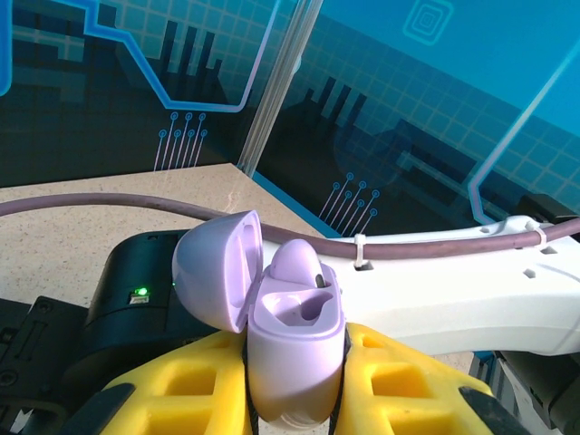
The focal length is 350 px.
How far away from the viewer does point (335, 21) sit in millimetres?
767

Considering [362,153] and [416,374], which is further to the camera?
[362,153]

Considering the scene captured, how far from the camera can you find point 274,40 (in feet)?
2.599

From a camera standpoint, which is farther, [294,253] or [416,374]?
[294,253]

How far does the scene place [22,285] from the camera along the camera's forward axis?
42.0cm

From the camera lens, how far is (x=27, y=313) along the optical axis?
16.2 centimetres

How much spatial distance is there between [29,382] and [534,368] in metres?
0.263

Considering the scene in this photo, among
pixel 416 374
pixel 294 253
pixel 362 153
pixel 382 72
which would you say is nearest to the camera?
pixel 416 374

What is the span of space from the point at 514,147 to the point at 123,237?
0.687 meters

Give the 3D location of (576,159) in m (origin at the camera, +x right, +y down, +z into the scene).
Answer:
(0.478, -0.095, 0.581)

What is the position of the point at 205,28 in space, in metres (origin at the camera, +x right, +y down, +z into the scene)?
(-0.157, -0.349, 0.649)

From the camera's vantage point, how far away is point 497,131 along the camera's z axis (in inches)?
25.11

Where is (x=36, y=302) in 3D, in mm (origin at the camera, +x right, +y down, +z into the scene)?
(-121, 41, 167)

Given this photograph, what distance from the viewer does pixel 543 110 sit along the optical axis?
1.948 ft

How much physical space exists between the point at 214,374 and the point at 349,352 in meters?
0.028

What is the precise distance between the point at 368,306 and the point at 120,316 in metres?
0.096

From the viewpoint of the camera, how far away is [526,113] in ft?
1.995

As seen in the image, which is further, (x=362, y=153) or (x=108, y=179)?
(x=362, y=153)

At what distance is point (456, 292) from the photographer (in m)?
0.154

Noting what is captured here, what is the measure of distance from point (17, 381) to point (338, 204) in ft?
2.482

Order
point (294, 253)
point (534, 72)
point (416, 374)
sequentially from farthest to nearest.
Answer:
point (534, 72), point (294, 253), point (416, 374)

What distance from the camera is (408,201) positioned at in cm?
75.6

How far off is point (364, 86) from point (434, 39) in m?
0.158
